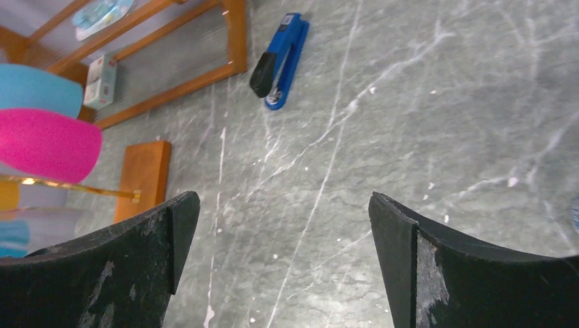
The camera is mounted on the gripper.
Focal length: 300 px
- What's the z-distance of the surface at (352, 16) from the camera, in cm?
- 44.1 cm.
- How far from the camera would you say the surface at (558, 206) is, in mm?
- It's about 283 mm away.
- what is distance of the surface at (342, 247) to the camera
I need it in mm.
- The surface at (342, 247) sits about 374 mm away.
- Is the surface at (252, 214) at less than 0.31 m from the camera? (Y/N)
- N.
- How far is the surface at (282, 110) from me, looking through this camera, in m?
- About 0.466 m from the camera.
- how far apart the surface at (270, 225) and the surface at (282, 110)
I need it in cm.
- My estimate is 17.7 cm.
